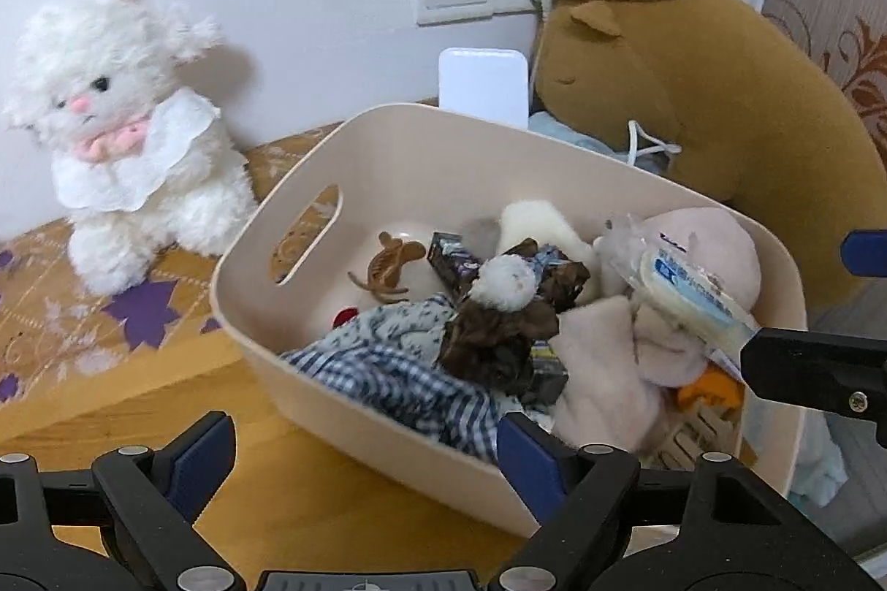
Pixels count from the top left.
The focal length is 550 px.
When the pink cloth located at 603,367 is dragged toward the photo's centre, which side of it trails, left or right?
right

Which sideways nudge to the white pompom is the risky one with the white plush lamb nearby, left or right from the camera's view?
left

Is this statement true or false: the white pompom is not to the left of the white plush lamb?
true

